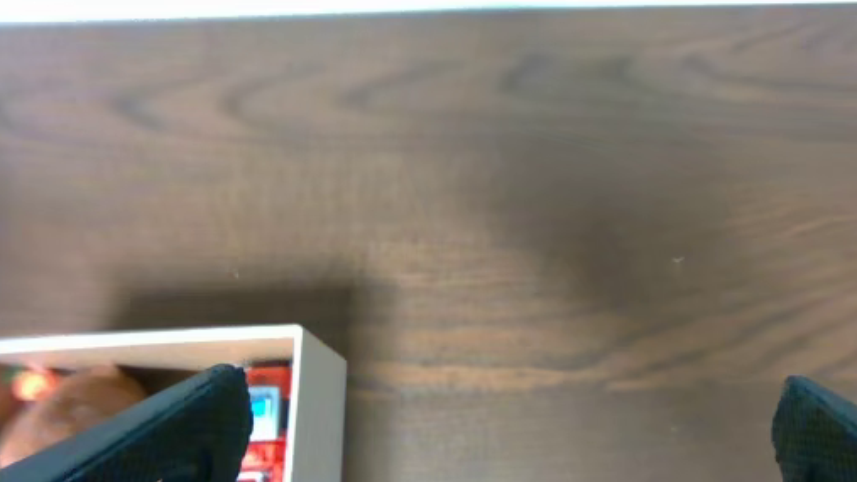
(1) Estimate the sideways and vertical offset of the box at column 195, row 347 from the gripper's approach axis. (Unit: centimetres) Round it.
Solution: left by 17, down by 11
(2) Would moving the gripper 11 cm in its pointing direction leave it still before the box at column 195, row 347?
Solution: yes
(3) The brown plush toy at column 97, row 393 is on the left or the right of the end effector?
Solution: left
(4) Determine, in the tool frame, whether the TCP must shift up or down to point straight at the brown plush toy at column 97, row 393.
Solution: down
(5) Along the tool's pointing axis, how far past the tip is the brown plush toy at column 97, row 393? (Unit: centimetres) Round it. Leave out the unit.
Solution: 16
